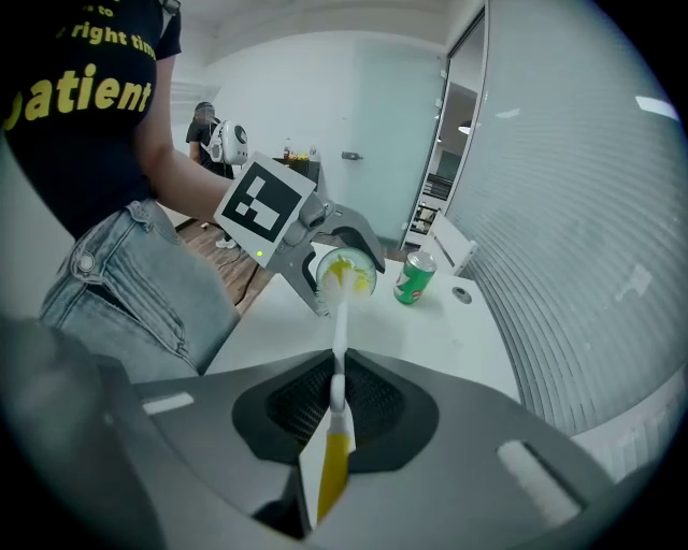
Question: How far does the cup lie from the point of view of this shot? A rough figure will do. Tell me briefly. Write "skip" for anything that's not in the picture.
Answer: Around 18 cm.

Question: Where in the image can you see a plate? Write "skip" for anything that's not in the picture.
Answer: skip

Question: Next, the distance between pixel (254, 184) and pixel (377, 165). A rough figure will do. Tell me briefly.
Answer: 191 cm or so.

